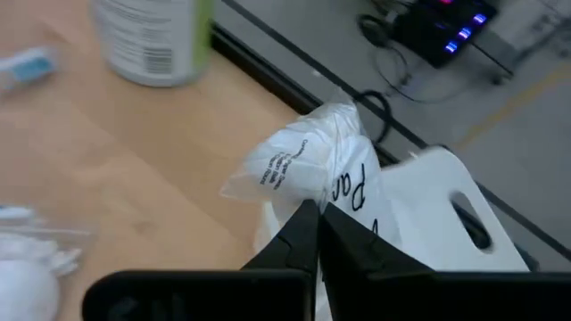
Camera-to-white bin @ x=446, y=223 range? Report lengths in mm. Roughly is fine. Leave out the unit.
262
Compute the depth of pixel x=68, y=93 in camera coordinates. Report lengths in mm. Roughly is fine. Leave out the unit.
266
Check whether the distance from the camera to pixel x=288, y=222 exceeds 170 millimetres. Reply YES or NO.
NO
Looking at this photo, is pixel x=152, y=266 or pixel x=314, y=128 farther from where the picture was taken?
pixel x=152, y=266
Depth of pixel x=331, y=183 from the viewer? Report lengths in mm. Roughly is fine. Leave out the unit.
109
